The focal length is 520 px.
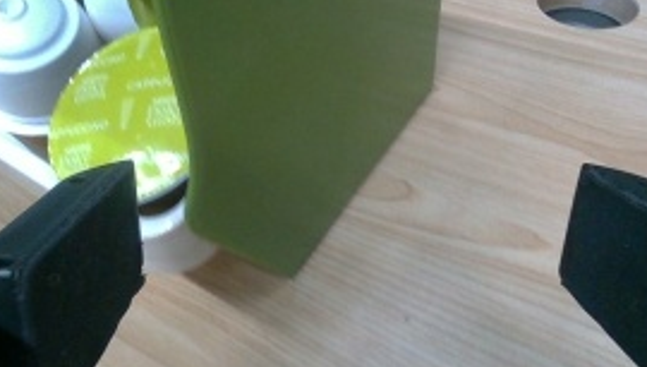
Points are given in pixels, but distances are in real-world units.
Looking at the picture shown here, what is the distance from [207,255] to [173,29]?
0.066 meters

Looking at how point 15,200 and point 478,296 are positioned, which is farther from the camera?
point 15,200

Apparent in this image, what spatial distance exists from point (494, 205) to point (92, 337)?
159 millimetres

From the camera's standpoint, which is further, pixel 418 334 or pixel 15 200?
pixel 15 200

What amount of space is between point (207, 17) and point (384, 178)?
0.125 m

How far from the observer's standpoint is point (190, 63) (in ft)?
0.324

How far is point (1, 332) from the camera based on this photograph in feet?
0.194

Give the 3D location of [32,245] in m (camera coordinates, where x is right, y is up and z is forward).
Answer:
(-0.036, -0.008, 0.062)

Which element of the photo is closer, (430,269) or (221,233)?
(221,233)

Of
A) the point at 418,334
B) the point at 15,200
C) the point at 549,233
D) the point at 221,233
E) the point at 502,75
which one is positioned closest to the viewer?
the point at 221,233

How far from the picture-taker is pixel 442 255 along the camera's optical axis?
0.185 meters

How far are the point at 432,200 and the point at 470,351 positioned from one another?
6.0cm

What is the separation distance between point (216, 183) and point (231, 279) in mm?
73

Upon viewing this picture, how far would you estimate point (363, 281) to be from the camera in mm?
181

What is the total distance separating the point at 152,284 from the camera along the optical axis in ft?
0.610

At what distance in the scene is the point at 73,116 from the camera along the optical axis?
13.5cm

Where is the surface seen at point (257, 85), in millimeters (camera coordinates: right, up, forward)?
(-16, 23, 121)

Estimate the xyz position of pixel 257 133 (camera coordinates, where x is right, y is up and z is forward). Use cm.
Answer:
(-1.7, 1.3, 12.8)

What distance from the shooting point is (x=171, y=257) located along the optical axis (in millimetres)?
130

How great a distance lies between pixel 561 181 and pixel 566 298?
0.051 metres

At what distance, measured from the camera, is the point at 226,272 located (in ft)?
0.613

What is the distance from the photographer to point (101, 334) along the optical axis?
0.246 feet

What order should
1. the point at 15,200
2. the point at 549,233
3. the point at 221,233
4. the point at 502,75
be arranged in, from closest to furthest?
1. the point at 221,233
2. the point at 549,233
3. the point at 15,200
4. the point at 502,75
